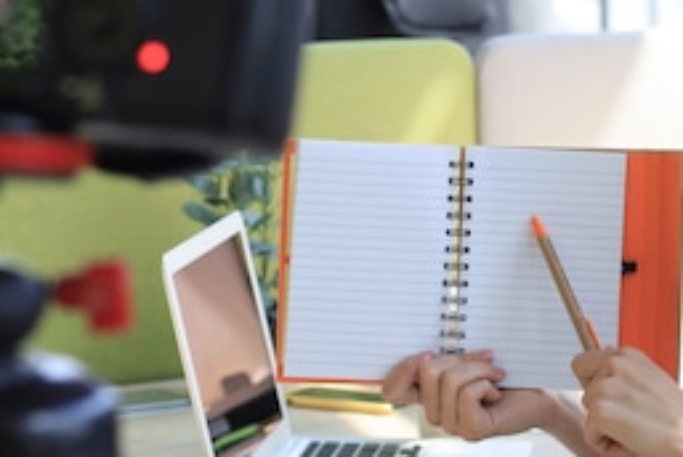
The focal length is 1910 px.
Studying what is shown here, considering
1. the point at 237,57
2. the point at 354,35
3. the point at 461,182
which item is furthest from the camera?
the point at 354,35

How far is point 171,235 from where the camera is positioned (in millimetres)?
2651

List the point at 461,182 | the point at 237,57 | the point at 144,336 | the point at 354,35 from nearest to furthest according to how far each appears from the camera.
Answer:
the point at 237,57, the point at 461,182, the point at 144,336, the point at 354,35

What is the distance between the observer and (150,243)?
8.68 feet

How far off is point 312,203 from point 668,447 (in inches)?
19.8

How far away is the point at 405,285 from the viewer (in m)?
1.79

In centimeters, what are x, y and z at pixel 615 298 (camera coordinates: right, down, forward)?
(26, 7, 179)

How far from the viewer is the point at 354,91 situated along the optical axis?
2781mm

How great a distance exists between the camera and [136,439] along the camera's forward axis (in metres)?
2.20

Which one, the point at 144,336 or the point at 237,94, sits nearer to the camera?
the point at 237,94

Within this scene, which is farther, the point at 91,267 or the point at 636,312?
the point at 636,312

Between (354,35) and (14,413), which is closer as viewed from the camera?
(14,413)

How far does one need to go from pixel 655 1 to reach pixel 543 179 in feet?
19.3

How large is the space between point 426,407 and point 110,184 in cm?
98

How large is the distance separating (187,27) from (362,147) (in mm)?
1133

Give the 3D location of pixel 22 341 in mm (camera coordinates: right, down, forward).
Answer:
(-119, 42, 731)

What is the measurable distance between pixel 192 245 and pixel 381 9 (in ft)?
10.3

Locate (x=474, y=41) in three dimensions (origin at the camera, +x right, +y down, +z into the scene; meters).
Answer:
(0.34, -0.48, 4.86)

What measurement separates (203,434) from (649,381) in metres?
0.50

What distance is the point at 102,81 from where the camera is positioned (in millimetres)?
683

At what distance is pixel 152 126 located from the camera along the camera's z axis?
69 cm

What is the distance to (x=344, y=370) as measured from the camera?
5.89ft

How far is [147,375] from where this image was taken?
261 centimetres
